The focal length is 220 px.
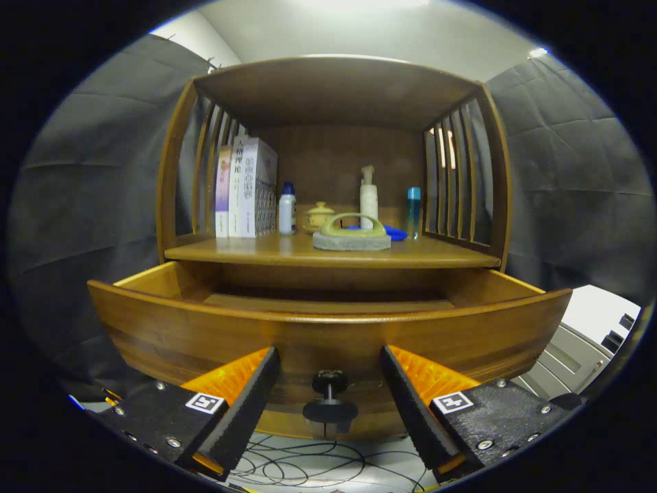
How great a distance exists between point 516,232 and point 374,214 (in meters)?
0.833

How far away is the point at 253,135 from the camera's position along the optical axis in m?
0.583

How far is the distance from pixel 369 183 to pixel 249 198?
293mm

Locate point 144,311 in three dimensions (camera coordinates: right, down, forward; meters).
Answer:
(-0.155, 0.060, 0.133)

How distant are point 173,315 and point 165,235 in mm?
224

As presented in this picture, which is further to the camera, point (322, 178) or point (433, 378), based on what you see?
point (322, 178)

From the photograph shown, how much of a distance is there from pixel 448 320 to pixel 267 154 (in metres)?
0.534

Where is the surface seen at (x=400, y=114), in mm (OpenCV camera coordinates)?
(183, -391, 460)

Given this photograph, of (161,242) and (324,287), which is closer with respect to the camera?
(161,242)

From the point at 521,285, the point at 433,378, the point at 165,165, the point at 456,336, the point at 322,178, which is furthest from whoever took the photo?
the point at 322,178

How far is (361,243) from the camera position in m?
0.340

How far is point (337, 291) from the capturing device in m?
0.455

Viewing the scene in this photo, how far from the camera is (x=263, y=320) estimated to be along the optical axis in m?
0.131

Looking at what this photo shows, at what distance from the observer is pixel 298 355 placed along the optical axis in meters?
0.135

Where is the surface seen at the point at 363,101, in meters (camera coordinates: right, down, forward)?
(0.079, -0.387, 0.411)

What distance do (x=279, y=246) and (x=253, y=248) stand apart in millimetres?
44

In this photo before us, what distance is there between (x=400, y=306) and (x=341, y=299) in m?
0.113

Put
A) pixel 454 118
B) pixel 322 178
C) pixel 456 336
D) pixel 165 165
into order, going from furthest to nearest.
pixel 322 178 > pixel 454 118 > pixel 165 165 > pixel 456 336

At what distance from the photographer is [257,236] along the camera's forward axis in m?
0.466

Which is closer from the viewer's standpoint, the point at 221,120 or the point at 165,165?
the point at 165,165

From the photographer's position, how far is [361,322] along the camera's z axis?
0.130m

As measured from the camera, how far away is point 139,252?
0.664 meters

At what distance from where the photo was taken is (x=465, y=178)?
386 mm
